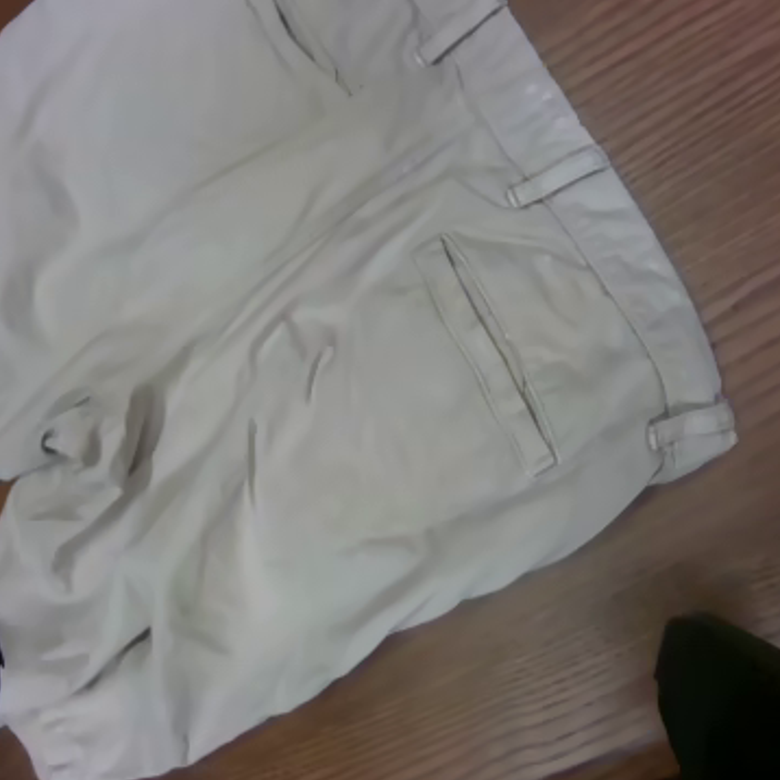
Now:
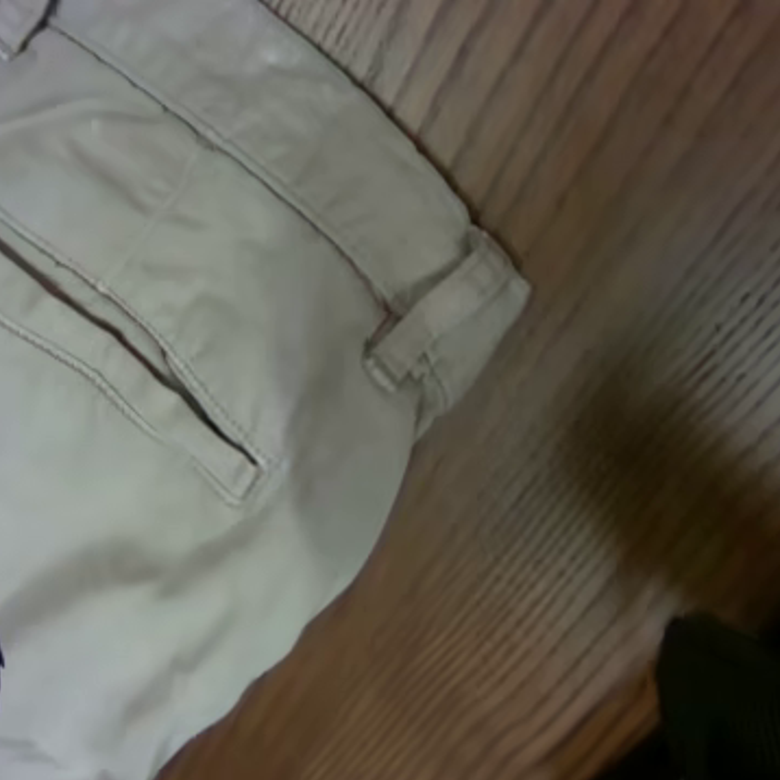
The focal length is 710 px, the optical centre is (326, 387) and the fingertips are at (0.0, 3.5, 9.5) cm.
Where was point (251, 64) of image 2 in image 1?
[642, 264]
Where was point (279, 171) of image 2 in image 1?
[639, 319]
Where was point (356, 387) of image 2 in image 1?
[636, 438]
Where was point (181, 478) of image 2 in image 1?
[502, 451]
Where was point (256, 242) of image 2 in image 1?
[609, 348]
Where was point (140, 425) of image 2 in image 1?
[493, 413]
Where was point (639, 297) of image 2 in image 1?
[747, 515]
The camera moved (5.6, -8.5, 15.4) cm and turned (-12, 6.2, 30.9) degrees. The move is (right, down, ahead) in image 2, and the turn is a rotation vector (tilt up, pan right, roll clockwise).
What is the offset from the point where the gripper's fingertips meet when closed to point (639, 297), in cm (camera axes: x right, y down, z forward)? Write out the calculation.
Match in image 1: (747, 515)
Lens distortion: small
Without the rotation = (747, 515) rotated by (12, -6.2, -30.9) degrees = (625, 165)
Parallax in y = 165 − 297 = -132 px
Pixels from centre = 165 − 387 = -222 px
Depth = (focal length × move down − pixels from centre × move ahead) ÷ parallax = (710 × (-8.5) − (-222) × 15.4) ÷ (-132) = (-6035 − (-3418.8)) ÷ (-132) = -2616.2 ÷ (-132) = 19.8 cm
Right of the camera = (x − centre x) × depth ÷ focal length = (639 − 326) × 19.8 ÷ 710 = 8.7 cm
Down from the camera = (y − centre y) × depth ÷ focal length = (297 − 387) × 19.8 ÷ 710 = -2.5 cm
Offset = (right, down, depth) − fingertips = (8.7, -2.5, 19.8) − (0.0, 3.5, 9.5) = (8.7, -6.0, 10.3) cm
Between the fingers? no
